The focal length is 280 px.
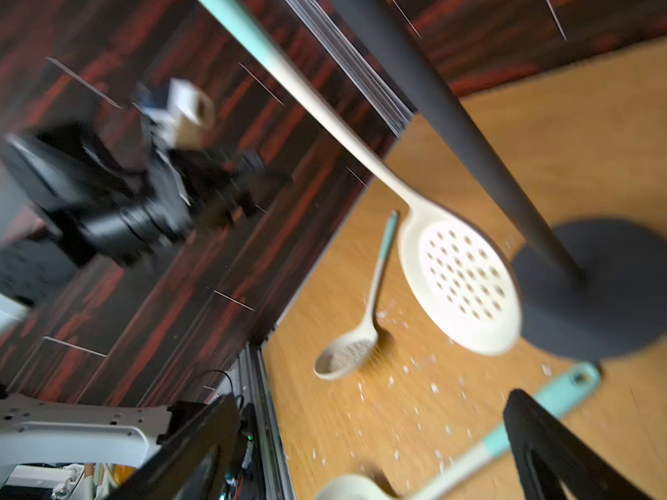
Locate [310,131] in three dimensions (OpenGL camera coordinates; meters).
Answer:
(-0.056, 0.289, -0.737)

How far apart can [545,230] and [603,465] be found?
0.583ft

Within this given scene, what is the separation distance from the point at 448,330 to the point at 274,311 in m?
0.685

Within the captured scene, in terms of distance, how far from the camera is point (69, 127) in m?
0.275

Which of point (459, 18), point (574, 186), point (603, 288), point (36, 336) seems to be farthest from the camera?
point (36, 336)

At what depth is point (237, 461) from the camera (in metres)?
0.500

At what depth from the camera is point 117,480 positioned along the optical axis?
30.23 inches

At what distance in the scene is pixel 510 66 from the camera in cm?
46.9

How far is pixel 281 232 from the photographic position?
2.554 ft

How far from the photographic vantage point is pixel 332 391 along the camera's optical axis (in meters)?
0.444

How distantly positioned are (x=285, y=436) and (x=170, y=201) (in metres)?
0.400

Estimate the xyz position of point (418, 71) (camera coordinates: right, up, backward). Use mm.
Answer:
(43, 82, -134)

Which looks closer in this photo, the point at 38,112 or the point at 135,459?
the point at 135,459

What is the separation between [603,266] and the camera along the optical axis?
0.228m

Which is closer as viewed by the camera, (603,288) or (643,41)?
(603,288)

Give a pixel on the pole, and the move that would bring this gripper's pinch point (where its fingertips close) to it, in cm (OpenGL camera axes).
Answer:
[457,130], offset (5.9, 11.3, -5.6)

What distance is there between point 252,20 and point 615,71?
456 mm

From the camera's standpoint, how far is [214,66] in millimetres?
635
